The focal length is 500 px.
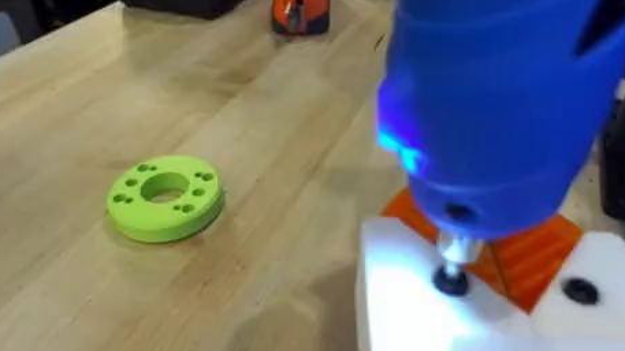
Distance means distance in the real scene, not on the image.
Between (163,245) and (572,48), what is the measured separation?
13.59 inches

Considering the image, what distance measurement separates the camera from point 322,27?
27.00 inches

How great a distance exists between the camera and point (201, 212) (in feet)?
1.276

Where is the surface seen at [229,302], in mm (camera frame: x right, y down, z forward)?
(-56, 86, 345)

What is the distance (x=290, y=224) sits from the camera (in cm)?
40.3

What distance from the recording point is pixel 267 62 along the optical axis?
62.6 centimetres

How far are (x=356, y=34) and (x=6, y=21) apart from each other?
1.196m

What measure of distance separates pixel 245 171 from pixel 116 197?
4.32 inches

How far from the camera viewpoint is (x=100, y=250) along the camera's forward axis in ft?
1.258

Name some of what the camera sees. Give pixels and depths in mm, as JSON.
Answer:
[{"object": "close blue screwdriver", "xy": [506, 62], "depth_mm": 95}]

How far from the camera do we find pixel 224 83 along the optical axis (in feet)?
1.909

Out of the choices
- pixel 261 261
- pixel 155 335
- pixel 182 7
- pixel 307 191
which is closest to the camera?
pixel 155 335

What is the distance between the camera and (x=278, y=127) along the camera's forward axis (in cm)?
51.0

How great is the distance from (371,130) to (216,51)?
26.0 cm

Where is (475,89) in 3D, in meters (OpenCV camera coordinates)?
(0.033, -0.018, 0.100)

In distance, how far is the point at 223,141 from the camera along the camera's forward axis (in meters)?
0.493

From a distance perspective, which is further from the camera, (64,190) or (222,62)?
(222,62)

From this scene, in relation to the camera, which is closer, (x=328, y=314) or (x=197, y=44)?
(x=328, y=314)
